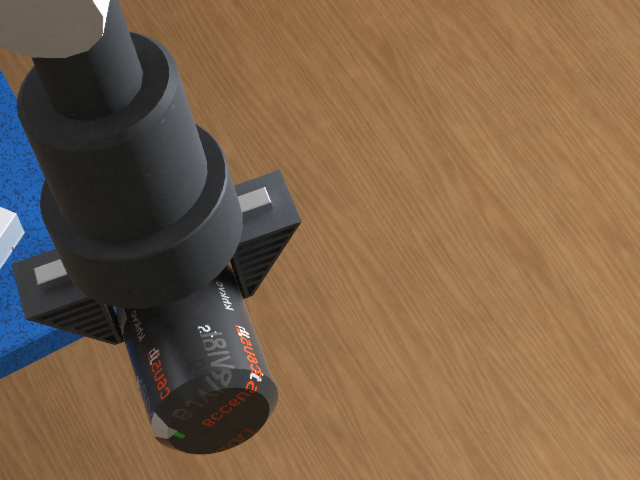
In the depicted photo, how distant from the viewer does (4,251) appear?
112.1 centimetres

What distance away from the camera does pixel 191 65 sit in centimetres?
215.3

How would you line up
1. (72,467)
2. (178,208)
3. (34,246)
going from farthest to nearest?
(72,467) > (34,246) > (178,208)

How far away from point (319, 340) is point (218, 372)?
1.207m

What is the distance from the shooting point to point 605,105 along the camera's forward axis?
207.8 centimetres

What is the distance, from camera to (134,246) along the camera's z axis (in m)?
0.697

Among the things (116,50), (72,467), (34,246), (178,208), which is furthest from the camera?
(72,467)

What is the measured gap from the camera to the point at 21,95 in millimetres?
673

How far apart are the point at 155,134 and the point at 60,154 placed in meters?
0.039

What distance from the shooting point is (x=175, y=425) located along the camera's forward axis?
739 mm

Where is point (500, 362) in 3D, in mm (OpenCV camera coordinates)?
(210, 142, 1904)

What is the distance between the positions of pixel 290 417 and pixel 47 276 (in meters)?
1.162

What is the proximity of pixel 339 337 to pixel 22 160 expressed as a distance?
817mm

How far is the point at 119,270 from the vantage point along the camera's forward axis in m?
0.699

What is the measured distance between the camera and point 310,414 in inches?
74.23

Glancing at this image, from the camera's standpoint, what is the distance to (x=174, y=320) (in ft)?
2.458

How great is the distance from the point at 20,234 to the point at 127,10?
111.8 centimetres

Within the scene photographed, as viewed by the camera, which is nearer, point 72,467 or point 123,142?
point 123,142

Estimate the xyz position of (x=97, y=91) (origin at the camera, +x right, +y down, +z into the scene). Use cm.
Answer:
(-8.8, -5.9, 64.6)

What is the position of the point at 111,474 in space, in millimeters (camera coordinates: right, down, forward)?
(-237, 267, 1863)

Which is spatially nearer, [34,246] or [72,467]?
[34,246]

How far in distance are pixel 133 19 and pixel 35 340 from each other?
45.69 inches

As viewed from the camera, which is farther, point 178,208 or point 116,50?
point 178,208
